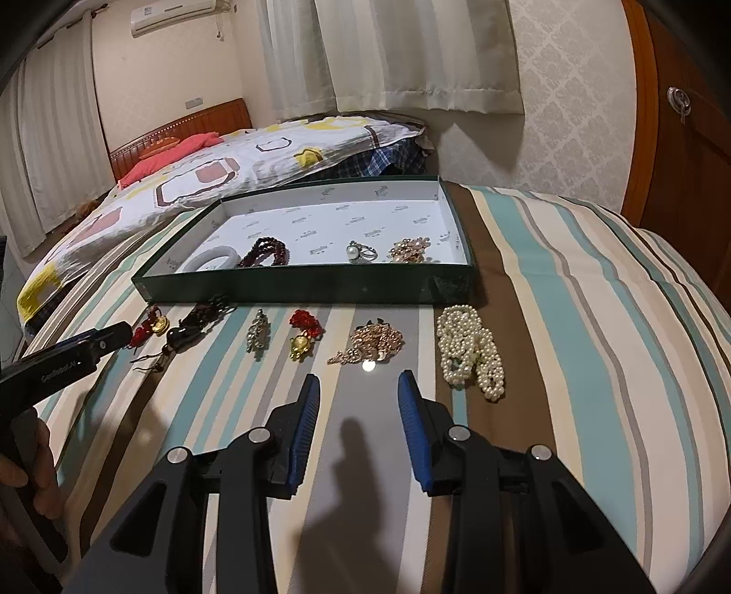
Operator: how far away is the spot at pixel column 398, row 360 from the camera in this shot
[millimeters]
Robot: Estimated at 167 mm.
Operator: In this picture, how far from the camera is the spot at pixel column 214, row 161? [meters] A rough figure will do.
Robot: Roughly 0.71 m.
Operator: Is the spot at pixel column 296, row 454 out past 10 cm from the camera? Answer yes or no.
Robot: no
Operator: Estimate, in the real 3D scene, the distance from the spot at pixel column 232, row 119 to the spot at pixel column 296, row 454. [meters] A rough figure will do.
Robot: 2.93 m or so.
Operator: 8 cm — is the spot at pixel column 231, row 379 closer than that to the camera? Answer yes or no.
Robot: no
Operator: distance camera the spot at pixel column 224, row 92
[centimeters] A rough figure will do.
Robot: I'd estimate 184 cm.
